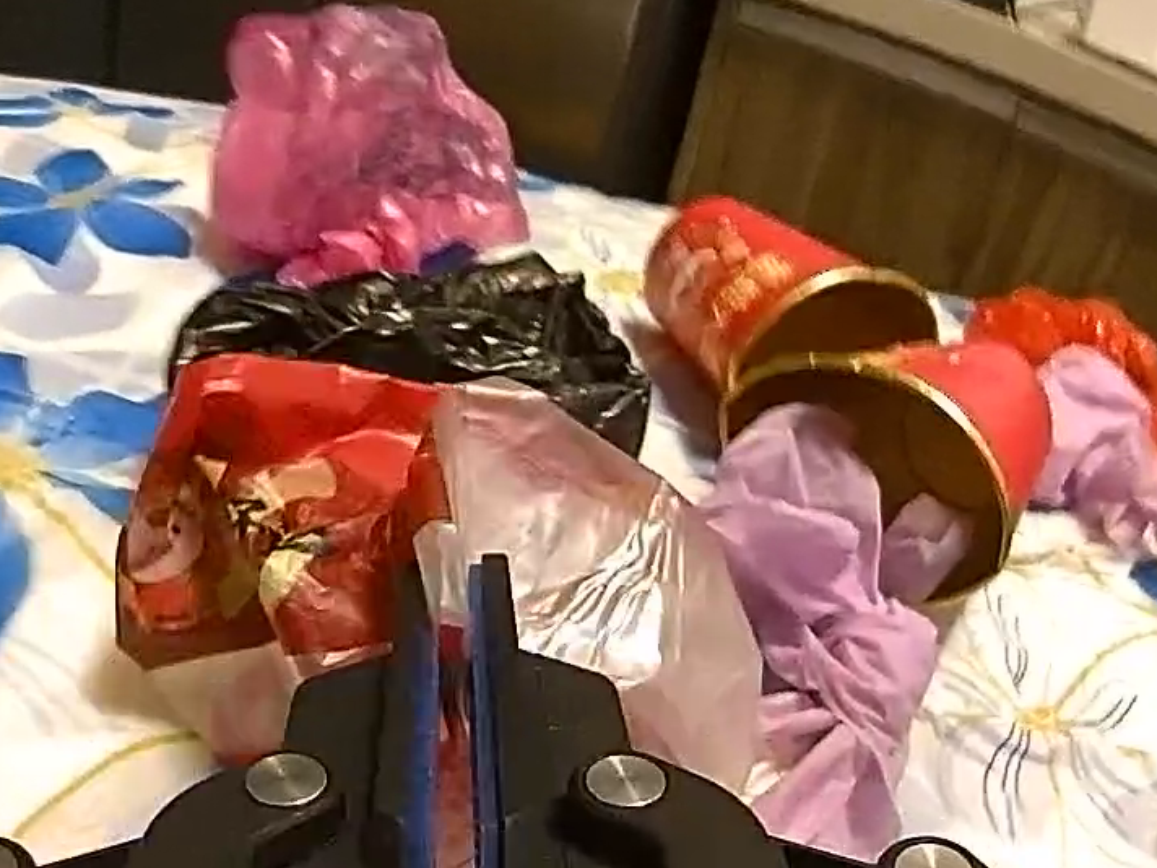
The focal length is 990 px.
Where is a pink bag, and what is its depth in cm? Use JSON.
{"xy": [353, 158], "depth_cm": 30.5}
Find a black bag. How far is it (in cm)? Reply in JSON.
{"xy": [515, 319], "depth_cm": 22.2}
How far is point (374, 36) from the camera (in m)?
0.308
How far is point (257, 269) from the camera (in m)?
0.323
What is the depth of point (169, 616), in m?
0.140
